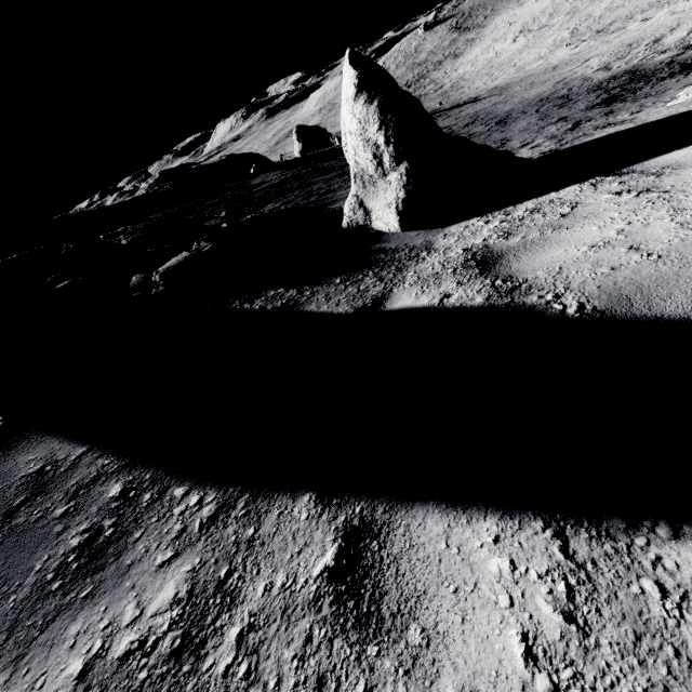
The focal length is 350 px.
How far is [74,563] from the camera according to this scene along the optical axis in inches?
65.9

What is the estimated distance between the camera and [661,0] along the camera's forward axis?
94.3ft

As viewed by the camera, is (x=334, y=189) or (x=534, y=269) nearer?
(x=534, y=269)

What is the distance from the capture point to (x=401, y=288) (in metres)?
3.47

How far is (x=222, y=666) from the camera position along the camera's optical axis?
3.80 feet

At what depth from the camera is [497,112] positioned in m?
17.4

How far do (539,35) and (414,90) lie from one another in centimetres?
2518

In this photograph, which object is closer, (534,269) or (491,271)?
(534,269)

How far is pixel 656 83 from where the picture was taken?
1172 centimetres

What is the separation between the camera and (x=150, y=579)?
4.99ft

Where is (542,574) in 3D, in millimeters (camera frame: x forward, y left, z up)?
(1031, -585, -682)

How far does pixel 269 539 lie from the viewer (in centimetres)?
150

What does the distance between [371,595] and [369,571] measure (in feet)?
0.25

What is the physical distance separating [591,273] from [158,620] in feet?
9.56

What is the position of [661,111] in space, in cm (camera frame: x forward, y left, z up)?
(674, -614, 456)

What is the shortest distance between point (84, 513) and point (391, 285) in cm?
303

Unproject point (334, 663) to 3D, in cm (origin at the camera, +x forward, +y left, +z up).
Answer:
(105, 3, -96)

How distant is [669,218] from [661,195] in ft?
2.10

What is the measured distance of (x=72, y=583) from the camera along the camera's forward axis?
159 cm

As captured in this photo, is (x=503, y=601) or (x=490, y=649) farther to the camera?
(x=503, y=601)

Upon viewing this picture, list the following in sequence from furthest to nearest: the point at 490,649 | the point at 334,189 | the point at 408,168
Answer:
1. the point at 334,189
2. the point at 408,168
3. the point at 490,649

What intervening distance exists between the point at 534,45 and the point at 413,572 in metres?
65.0

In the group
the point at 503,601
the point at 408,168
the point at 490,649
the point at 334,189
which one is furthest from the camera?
the point at 334,189
